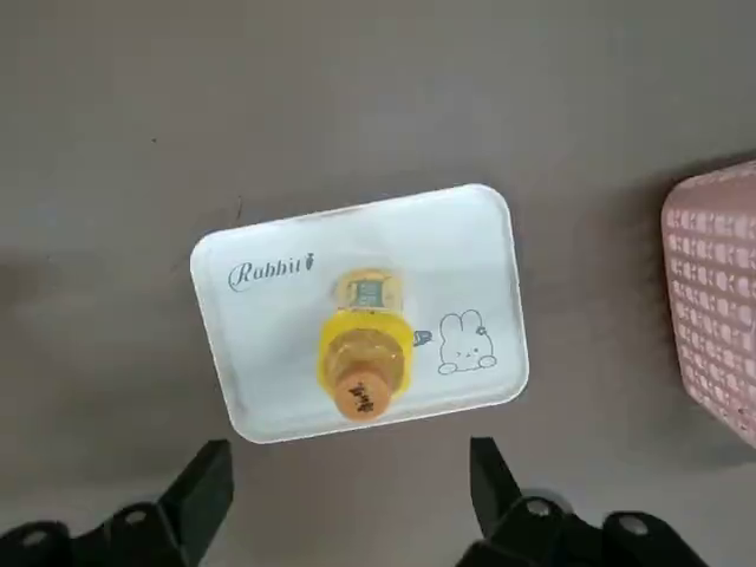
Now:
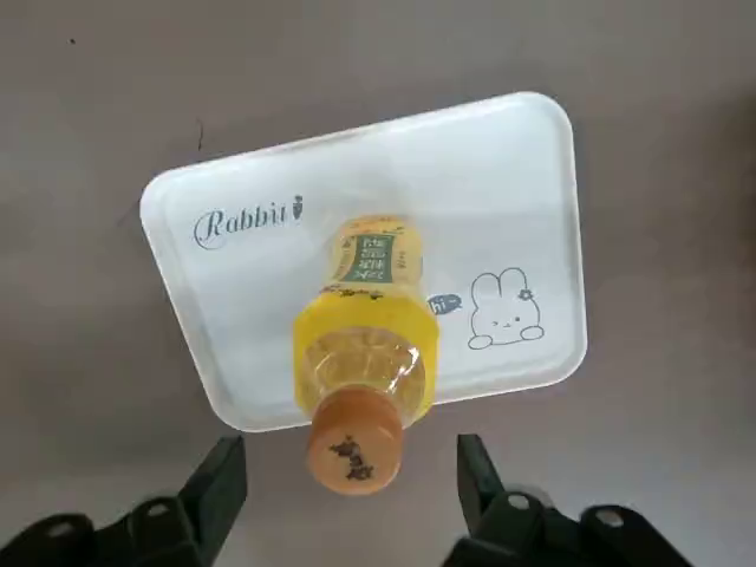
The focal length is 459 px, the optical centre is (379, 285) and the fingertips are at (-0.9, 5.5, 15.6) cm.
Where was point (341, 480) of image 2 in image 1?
[354, 412]
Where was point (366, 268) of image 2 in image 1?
[365, 300]
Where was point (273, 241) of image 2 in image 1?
[290, 286]
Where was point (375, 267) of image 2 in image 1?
[370, 299]
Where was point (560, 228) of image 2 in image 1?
[504, 281]
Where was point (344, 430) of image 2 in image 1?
[359, 376]
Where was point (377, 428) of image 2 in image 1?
[378, 379]
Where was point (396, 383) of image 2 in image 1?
[387, 361]
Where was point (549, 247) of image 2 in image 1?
[497, 295]
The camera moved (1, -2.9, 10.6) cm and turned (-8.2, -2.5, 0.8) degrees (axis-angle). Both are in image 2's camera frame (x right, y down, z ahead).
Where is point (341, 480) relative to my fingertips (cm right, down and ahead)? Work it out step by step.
Match in image 1: (354, 412)
Lens distortion: small
Without the rotation = (354, 412) rotated by (8.2, 2.5, -0.8) degrees = (376, 344)
Disparity in y = 344 - 480 = -136 px
Pixels from centre = 344 - 285 = 59 px
Depth = (focal length * move down - pixels from centre * move ahead) / disparity = (459 * (-2.9) - 59 * 10.6) / (-136) = (-1331.1 - 625.4) / (-136) = -1956.5 / (-136) = 14.4 cm
Right of the camera = (x - centre x) * depth / focal length = (341 - 379) * 14.4 / 459 = -1.2 cm
Down from the camera = (y - centre y) * depth / focal length = (480 - 285) * 14.4 / 459 = 6.1 cm
Offset = (right, down, depth) - fingertips = (-1.2, 6.1, 14.4) - (-0.9, 5.5, 15.6) = (-0.3, 0.6, -1.2) cm
If I closed now, would that point be between the fingertips? yes
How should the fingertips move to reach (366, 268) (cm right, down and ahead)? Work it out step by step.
Match in image 1: (365, 300)
Lens distortion: small
Without the rotation = (365, 300) rotated by (8.2, 2.5, -0.8) degrees = (385, 234)
Disparity in y = 234 - 268 = -34 px
Pixels from centre = 234 - 285 = -51 px
Depth = (focal length * move down - pixels from centre * move ahead) / disparity = (459 * (-2.9) - (-51) * 10.6) / (-34) = (-1331.1 - (-540.6)) / (-34) = -790.5 / (-34) = 23.2 cm
Right of the camera = (x - centre x) * depth / focal length = (366 - 379) * 23.2 / 459 = -0.7 cm
Down from the camera = (y - centre y) * depth / focal length = (268 - 285) * 23.2 / 459 = -0.9 cm
Offset = (right, down, depth) - fingertips = (-0.7, -0.9, 23.2) - (-0.9, 5.5, 15.6) = (0.2, -6.4, 7.6) cm
If I closed now, would that point be between the fingertips? no
